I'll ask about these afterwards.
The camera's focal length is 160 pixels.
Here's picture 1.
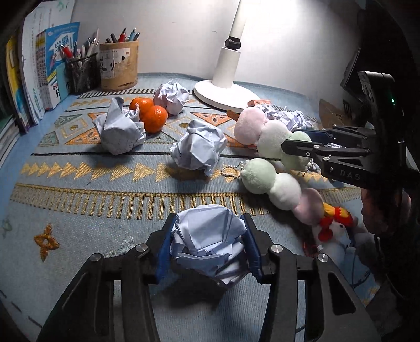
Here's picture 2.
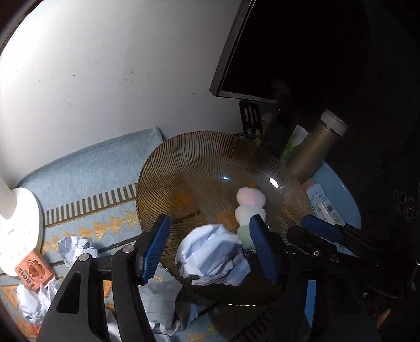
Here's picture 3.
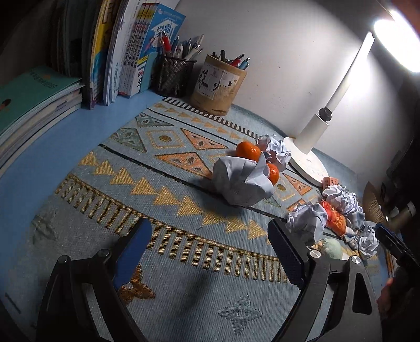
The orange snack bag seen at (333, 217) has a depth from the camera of 21.7 centimeters.
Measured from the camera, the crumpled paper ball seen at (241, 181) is 15.8 centimeters away.
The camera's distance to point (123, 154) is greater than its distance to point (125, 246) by 10.8 centimeters.
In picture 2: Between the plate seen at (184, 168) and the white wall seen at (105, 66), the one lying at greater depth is the plate.
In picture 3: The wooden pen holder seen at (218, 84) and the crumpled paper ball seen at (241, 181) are 23.0 centimeters apart.
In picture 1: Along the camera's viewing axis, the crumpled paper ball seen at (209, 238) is 8.9 centimeters out.
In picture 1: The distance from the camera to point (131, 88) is 30.9 centimeters.
